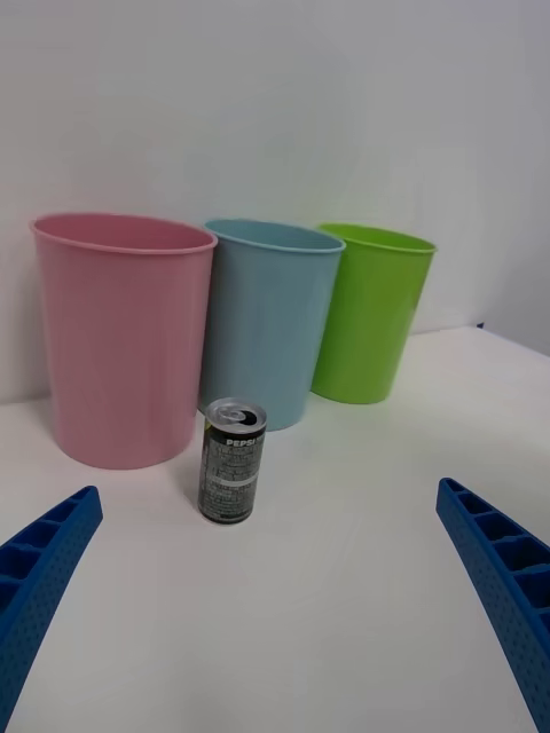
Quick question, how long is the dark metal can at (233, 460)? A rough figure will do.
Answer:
Somewhere around 111 mm.
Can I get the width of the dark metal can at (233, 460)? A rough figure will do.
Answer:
Close to 50 mm.
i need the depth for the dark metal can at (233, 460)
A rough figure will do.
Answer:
Looks like 371 mm.
